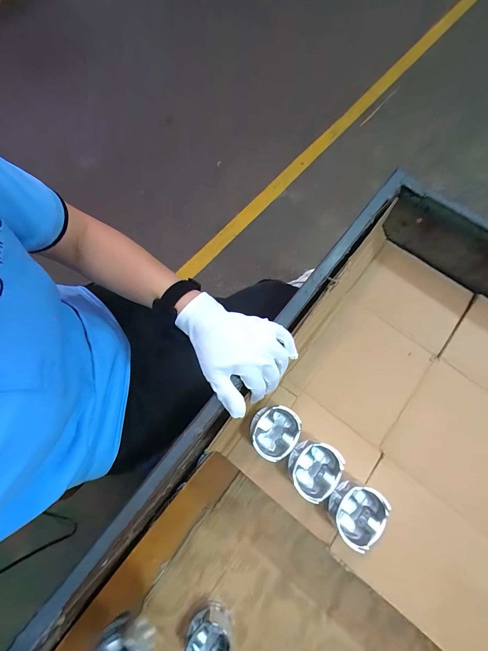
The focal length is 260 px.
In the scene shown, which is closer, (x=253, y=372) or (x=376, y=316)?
(x=253, y=372)

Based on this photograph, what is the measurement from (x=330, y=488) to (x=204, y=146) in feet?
2.174

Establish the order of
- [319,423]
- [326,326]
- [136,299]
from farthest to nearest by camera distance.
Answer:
[326,326], [319,423], [136,299]

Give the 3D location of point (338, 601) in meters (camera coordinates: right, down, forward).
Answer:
(0.163, 0.475, 0.451)

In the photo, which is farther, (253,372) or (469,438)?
(469,438)

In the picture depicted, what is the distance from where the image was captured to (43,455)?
245mm

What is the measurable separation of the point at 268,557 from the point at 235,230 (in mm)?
1224

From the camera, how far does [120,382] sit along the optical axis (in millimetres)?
388

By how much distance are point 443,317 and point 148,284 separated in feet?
1.739

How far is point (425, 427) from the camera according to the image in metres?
0.496

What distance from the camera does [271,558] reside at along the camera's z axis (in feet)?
1.572

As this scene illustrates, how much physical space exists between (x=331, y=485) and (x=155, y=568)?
360 mm

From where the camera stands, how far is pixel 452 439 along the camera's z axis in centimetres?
48.3

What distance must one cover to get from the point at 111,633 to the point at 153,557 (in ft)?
0.370

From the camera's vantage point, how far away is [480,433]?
470mm

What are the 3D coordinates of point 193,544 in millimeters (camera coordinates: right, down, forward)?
(-94, 404, 484)

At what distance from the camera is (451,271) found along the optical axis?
1.677 ft

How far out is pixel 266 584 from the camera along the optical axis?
0.467 meters

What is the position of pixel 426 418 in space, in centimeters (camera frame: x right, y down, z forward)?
(34.3, 17.5, 49.3)

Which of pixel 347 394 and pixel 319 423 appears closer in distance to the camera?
pixel 319 423

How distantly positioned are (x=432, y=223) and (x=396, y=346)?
0.230 metres

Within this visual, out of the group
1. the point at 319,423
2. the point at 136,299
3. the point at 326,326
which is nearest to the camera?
the point at 136,299

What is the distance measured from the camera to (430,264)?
525mm
